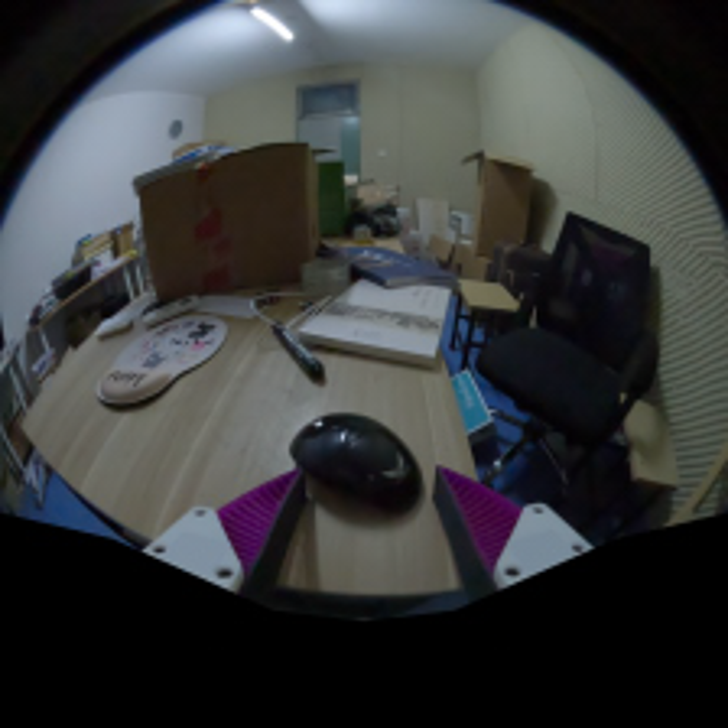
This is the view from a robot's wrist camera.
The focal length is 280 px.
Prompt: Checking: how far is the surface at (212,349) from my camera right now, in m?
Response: 0.361 metres.

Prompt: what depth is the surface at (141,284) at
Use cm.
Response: 192.8 centimetres.

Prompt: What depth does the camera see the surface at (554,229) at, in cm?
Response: 146.0 centimetres.

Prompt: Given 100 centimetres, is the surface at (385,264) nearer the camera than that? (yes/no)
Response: Yes.

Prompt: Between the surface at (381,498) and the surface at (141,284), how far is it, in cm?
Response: 283.7 centimetres.

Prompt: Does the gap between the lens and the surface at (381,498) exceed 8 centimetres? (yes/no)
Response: Yes.

